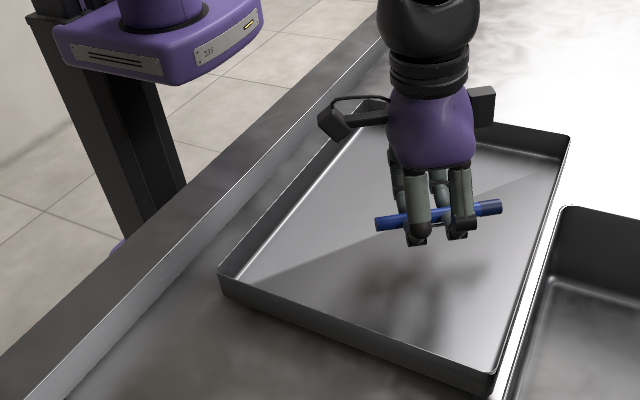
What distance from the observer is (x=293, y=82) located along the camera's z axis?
2.811 m

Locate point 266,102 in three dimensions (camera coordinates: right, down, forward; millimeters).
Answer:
(-264, -481, 2676)

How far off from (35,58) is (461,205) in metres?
2.550

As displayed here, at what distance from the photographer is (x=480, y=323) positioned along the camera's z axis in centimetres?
47.1

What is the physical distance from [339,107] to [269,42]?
259.6 cm

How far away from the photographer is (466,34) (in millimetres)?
385

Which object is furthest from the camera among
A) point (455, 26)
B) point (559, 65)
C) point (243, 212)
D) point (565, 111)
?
point (559, 65)

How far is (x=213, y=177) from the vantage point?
2.024 feet

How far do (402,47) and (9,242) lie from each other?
2.079 m

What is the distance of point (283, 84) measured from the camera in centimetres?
280.4

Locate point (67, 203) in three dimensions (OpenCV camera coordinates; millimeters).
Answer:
(-1020, 14, 2191)

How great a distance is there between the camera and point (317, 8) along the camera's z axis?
140.73 inches

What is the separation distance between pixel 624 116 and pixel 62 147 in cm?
242.7

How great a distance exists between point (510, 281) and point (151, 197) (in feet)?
3.318

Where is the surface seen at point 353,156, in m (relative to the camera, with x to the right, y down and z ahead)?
(0.042, -0.054, 0.678)

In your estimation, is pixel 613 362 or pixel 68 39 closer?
pixel 613 362

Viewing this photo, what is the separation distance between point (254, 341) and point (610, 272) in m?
0.317

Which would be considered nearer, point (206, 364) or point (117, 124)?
point (206, 364)

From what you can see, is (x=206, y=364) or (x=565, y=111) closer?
(x=206, y=364)

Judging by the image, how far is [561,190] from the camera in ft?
1.965

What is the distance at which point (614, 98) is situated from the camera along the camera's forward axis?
28.80 inches

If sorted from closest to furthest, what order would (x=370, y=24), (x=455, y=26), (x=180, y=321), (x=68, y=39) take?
(x=455, y=26)
(x=180, y=321)
(x=370, y=24)
(x=68, y=39)

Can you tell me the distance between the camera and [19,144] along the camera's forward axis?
98.40 inches
